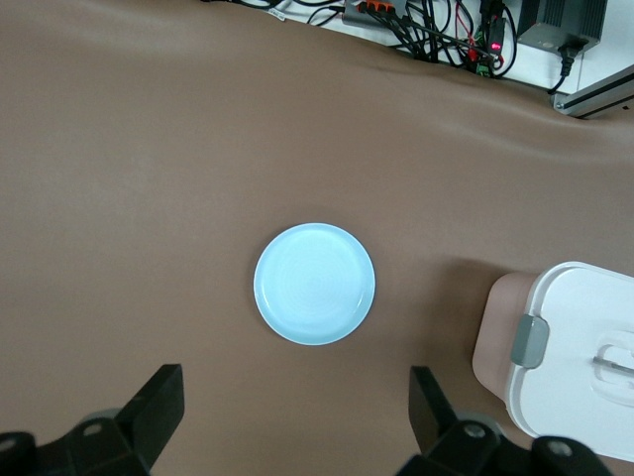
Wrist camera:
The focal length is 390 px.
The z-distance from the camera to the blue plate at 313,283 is 23.5 inches.
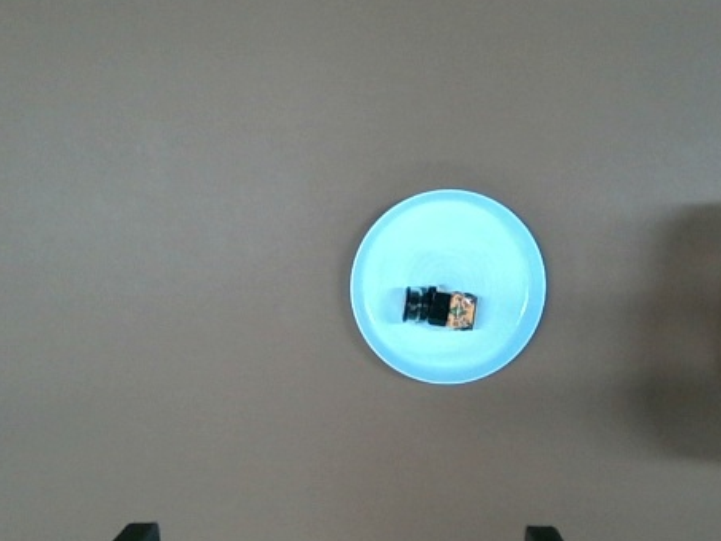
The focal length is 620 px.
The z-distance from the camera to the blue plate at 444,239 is 23.5 inches.
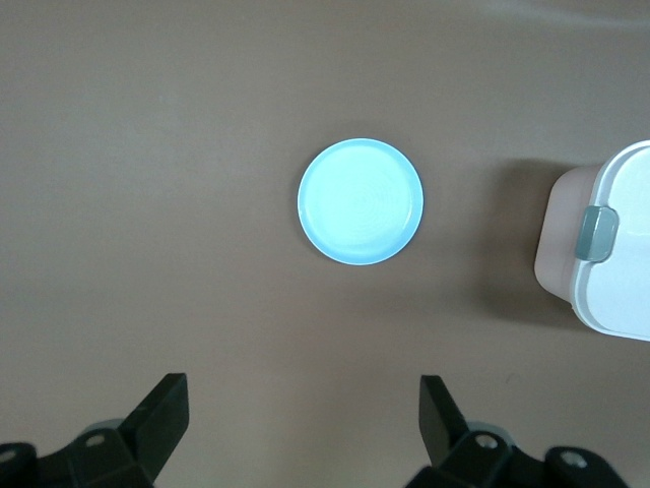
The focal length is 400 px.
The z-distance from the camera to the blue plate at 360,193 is 23.3 inches.
